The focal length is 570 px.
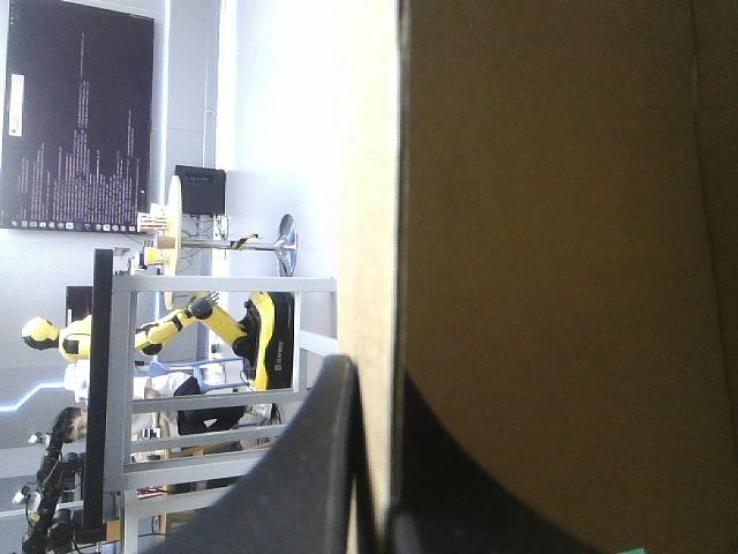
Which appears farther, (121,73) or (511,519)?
(121,73)

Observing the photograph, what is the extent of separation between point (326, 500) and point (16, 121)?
199.21 inches

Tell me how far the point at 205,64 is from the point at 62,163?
138.1cm

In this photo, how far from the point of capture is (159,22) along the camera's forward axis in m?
4.632

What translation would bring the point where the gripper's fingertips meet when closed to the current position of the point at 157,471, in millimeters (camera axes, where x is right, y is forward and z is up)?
(-771, 2018, -794)

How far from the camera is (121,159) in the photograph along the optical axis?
4604 millimetres

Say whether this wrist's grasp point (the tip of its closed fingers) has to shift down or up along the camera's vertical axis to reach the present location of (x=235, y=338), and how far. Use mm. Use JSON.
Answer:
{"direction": "down", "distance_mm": 445}

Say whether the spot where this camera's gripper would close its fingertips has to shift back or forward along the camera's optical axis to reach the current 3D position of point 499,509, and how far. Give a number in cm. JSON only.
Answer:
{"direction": "back", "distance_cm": 5.3}

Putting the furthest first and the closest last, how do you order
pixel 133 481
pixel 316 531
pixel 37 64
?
pixel 37 64
pixel 133 481
pixel 316 531

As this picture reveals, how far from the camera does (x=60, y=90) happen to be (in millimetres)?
4394

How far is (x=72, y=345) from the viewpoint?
330.1 cm

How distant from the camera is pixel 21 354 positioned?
4233 mm

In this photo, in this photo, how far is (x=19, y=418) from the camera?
4.079 meters

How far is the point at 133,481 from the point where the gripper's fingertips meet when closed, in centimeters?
230.3

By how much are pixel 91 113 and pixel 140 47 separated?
0.653 meters

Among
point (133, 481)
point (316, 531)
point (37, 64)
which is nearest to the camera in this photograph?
point (316, 531)

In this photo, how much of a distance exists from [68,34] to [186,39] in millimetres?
858

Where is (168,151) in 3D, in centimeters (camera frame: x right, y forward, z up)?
(-161.7, 473.7, 80.7)

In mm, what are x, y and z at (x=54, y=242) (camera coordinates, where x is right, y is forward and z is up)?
(-2382, 4430, 50)

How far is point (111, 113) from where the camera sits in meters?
4.547

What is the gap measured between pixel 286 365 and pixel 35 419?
8.087ft

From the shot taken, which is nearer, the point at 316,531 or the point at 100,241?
the point at 316,531

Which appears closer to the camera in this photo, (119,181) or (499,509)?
(499,509)

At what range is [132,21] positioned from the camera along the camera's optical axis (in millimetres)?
4553

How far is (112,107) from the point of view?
454.8cm

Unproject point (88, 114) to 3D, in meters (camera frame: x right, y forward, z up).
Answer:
(-2.151, 4.485, 1.049)

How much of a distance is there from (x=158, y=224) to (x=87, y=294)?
0.811m
